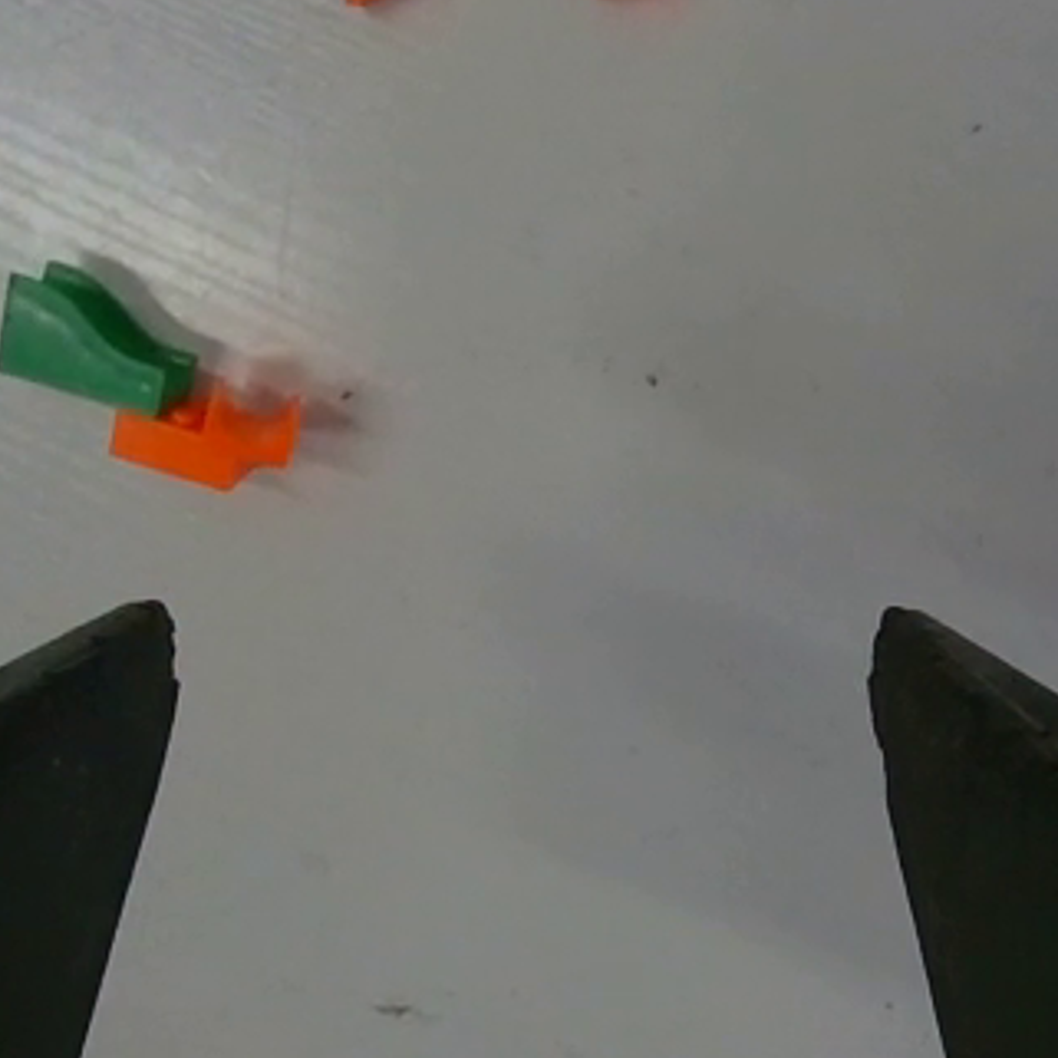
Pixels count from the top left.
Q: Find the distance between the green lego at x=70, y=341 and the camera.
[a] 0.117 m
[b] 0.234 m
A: [b]
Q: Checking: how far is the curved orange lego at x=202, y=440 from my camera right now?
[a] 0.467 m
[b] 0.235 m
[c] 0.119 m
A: [b]
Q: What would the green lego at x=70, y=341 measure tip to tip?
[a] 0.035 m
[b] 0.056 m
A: [a]
